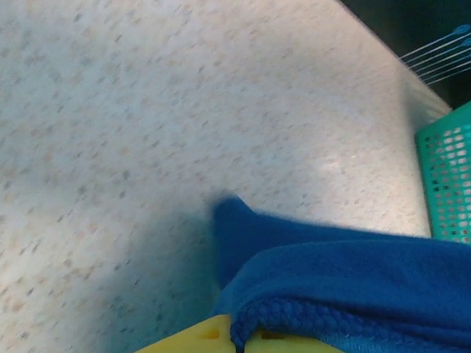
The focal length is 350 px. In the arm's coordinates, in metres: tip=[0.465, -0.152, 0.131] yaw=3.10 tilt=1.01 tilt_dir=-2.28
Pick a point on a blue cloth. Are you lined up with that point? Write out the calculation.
Blue cloth: at (427, 309)
Going straight down, the gripper lands at: (239, 335)
Gap right in the picture ≈ 0.026 m
Gap up in the picture ≈ 0.007 m
Picture right, in the arm's axes = (cos(yaw), sin(yaw)) = (cos(3.10), sin(3.10)) = (-0.999, 0.042)
Picture up, in the arm's axes = (-sin(yaw), cos(yaw)) = (-0.042, -0.999)
Move = gap right × picture right + gap up × picture up = 0.026 × (-0.999, 0.042) + 0.007 × (-0.042, -0.999) = (-0.026, -0.006) m
Goal = tip + move = (0.465, -0.152) + (-0.026, -0.006) = (0.439, -0.158) m
Distance to move = √((-0.026)² + (-0.006)²) = 0.027 m
Lined up (within 0.02 m)? 0.027 ≥ 0.02, so no
